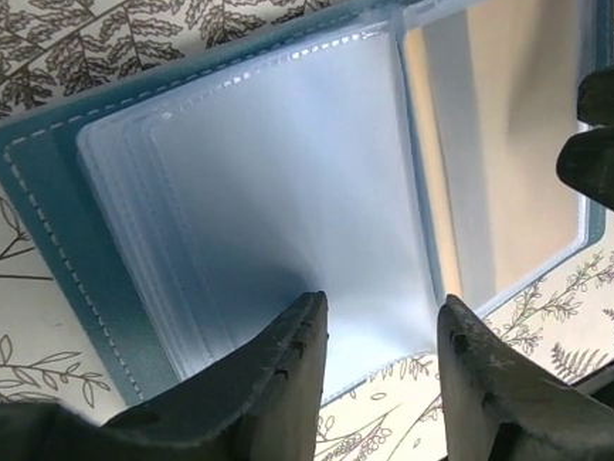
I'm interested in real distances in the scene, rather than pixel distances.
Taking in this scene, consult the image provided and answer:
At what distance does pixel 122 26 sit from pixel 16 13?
16 mm

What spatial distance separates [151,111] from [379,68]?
49 millimetres

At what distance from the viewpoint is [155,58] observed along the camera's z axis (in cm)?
11.8

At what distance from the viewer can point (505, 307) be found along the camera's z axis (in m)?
0.201

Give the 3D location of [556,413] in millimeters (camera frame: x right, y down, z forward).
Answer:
(31, 23, 73)

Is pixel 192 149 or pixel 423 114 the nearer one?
pixel 192 149

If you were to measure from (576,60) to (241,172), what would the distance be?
10.2cm

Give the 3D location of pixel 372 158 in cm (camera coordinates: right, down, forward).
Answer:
(1.5, -1.7, 14.0)

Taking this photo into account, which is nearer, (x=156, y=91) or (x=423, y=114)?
(x=156, y=91)

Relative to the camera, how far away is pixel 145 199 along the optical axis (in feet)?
0.398

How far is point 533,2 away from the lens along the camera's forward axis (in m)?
0.147

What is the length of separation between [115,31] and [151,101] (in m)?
0.013

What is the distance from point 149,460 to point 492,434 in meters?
0.040

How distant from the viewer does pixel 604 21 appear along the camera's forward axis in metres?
0.162

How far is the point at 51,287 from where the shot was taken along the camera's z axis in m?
0.126

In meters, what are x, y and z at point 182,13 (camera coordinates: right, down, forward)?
(-0.023, -0.040, 0.116)

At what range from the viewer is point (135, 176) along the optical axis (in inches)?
4.68

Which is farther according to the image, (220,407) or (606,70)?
(606,70)

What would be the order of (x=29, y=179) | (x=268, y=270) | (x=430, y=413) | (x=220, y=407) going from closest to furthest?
(x=220, y=407)
(x=29, y=179)
(x=268, y=270)
(x=430, y=413)

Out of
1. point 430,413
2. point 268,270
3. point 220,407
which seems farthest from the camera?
point 430,413

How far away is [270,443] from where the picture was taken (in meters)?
0.078

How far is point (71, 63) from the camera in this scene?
11.2 centimetres

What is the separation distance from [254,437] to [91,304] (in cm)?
6.9
